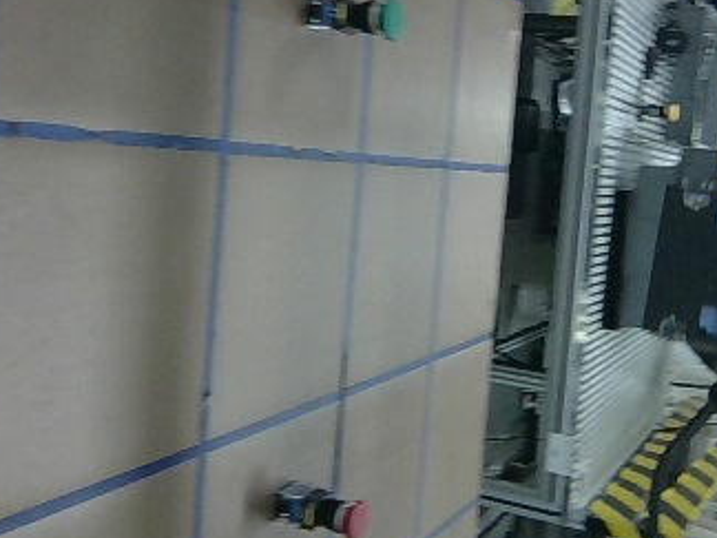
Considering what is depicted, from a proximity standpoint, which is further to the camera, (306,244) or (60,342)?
(306,244)

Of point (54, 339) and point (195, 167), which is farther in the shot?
point (195, 167)

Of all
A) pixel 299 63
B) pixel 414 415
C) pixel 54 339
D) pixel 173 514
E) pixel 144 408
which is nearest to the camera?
pixel 54 339

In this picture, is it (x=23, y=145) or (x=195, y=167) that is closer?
(x=23, y=145)

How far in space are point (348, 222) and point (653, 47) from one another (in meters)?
1.567

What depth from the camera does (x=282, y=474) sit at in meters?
0.958

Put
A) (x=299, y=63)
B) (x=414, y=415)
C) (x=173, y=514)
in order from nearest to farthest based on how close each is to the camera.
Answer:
(x=173, y=514) → (x=299, y=63) → (x=414, y=415)

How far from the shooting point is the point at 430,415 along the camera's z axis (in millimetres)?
1285

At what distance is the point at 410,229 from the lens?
1.151 meters

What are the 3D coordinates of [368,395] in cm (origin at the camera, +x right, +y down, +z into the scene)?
(1.1, 13.5, 111.1)

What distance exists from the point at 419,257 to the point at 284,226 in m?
0.318

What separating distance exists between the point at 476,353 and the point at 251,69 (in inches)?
27.55

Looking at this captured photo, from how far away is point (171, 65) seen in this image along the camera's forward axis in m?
0.730

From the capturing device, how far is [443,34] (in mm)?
1161

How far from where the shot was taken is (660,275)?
1.109 feet

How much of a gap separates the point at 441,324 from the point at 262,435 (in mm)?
420

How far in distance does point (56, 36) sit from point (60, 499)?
0.298 m

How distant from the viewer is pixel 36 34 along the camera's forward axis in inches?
24.12

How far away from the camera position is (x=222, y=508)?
0.874 m

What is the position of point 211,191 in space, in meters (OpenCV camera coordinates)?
(-0.112, -0.060, 0.794)

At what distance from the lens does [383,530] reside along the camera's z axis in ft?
3.925

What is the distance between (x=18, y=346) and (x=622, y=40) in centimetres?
171.8

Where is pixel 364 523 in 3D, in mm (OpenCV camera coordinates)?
(6, 229, 938)
